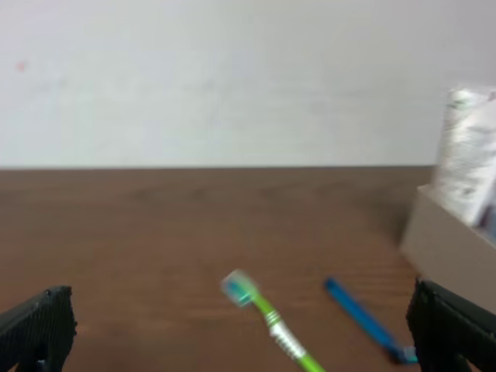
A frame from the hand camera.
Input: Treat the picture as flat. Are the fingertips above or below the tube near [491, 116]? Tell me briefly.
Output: The fingertips appear below the tube near [491, 116] in the picture.
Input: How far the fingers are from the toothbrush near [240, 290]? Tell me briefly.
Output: About 27.4 centimeters.
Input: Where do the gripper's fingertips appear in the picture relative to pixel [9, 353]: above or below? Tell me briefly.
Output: The gripper's fingertips appear above pixel [9, 353] in the picture.
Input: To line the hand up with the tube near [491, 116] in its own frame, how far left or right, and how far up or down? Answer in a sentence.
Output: Go 25.0 centimeters right and 2.4 centimeters down.
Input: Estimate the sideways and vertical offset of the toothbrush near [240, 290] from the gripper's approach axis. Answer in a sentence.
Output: Go 0.6 centimeters right and 18.7 centimeters down.
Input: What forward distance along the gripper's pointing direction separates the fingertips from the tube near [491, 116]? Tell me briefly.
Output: Roughly 26.2 centimeters.
